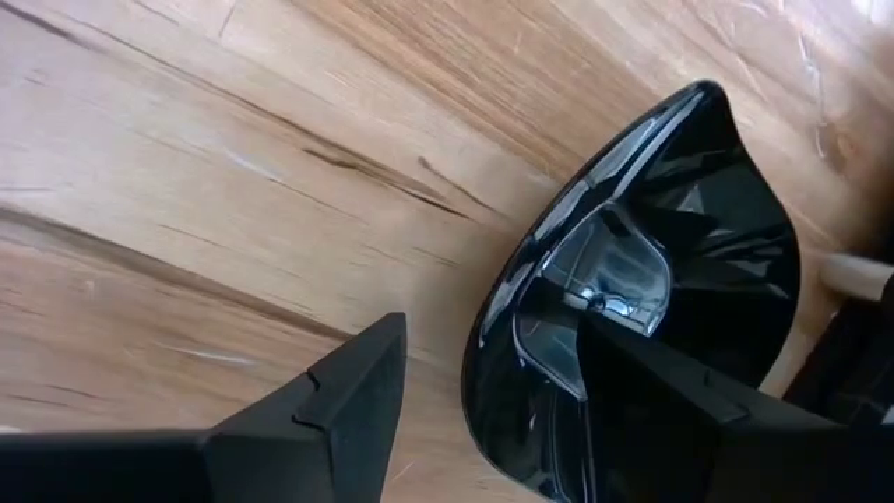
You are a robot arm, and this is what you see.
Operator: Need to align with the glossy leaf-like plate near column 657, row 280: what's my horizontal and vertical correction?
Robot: 3.8 centimeters to the right and 1.1 centimeters up.
